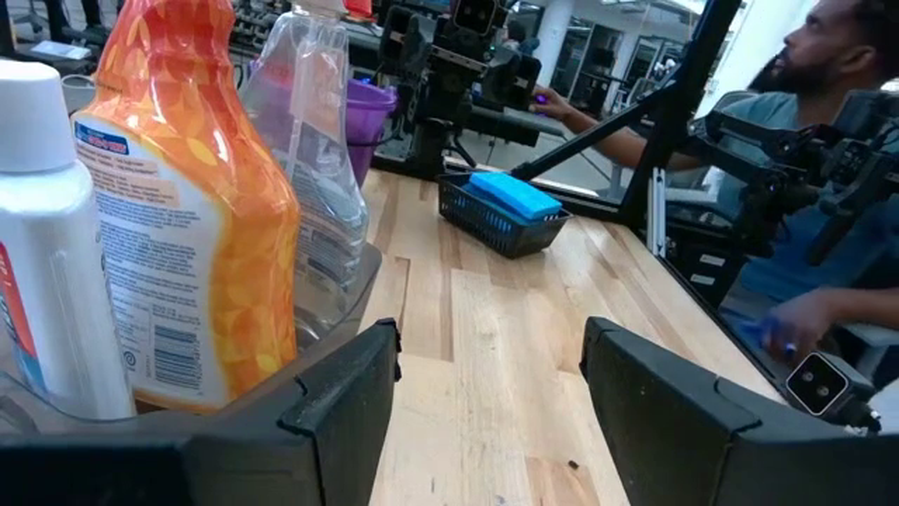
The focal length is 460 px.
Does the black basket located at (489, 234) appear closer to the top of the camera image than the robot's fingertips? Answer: yes
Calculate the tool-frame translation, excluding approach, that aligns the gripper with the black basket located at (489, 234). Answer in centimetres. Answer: right 3.2 centimetres; down 10.6 centimetres
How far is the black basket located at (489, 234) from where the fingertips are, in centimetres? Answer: 44.8 centimetres
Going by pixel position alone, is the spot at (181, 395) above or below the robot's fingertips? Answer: below
